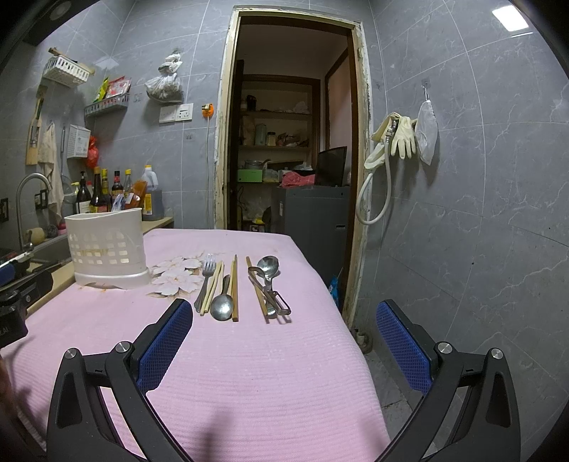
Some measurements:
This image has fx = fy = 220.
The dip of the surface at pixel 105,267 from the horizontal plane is 86 degrees.
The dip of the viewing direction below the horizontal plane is 14 degrees.
